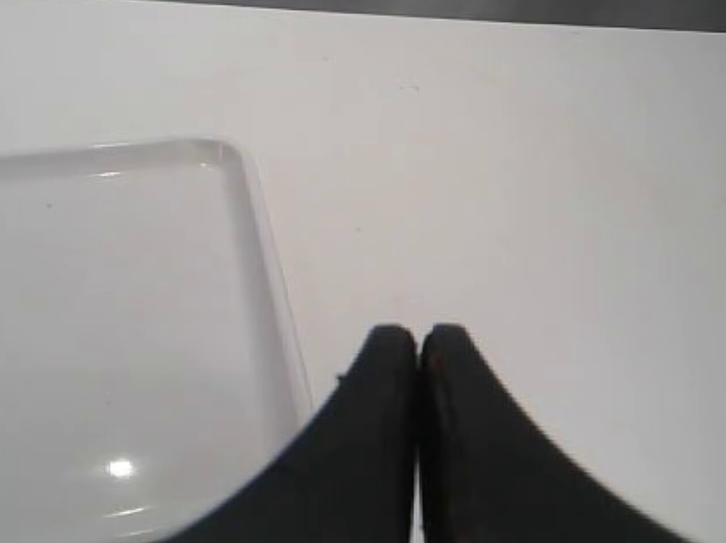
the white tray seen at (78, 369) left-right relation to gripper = left
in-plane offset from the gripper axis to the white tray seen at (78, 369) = left: 13.4 cm and down: 11.8 cm
